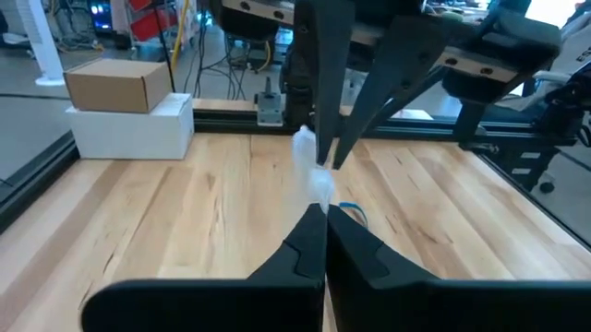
is pixel (526, 27) behind pixel (30, 233) depth-wise
(yes/no)
No.
quick q: pixel (357, 131) under 0.2m from the cam? (yes/no)
Yes.
Looking at this photo, what's the depth of pixel (33, 180), in m? Digits only.
0.391
If I'm looking through this camera, how far away is pixel (274, 254), in m? Digits only.
0.068
Depth comparison between pixel (324, 23) and pixel (256, 168): which is farther?
pixel (256, 168)
